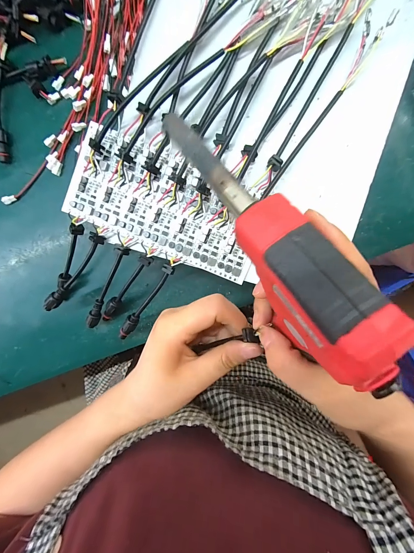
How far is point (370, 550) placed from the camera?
0.128m

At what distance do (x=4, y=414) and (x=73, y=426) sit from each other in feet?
4.719

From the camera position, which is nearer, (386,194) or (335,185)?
(335,185)

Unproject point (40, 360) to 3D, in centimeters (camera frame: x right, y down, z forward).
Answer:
(-18.8, 9.5, 28.6)

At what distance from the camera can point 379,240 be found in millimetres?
251

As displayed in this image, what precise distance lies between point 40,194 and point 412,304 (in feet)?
3.387

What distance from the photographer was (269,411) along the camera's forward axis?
7.39 inches

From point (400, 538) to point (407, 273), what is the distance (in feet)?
2.446

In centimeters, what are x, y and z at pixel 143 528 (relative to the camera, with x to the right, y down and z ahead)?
(-3.6, 14.1, 14.1)

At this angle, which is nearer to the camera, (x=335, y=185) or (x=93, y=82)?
(x=335, y=185)

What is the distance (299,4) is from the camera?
0.195 metres

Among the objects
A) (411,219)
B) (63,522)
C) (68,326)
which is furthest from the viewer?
(68,326)

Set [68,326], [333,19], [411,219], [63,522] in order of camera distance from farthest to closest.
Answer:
1. [68,326]
2. [411,219]
3. [333,19]
4. [63,522]

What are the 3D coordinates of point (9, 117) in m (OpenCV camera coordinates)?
(-0.205, -0.166, 0.263)

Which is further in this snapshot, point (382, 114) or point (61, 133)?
point (61, 133)

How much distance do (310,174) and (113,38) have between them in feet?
0.739

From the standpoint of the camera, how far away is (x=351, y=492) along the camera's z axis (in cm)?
15.2

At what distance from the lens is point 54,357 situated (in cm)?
28.6

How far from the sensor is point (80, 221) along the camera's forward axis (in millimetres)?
231

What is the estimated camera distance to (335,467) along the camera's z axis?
0.163 metres

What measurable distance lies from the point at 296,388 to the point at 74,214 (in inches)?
8.90

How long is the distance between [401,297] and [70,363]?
100.6 cm

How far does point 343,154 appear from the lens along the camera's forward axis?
213 mm
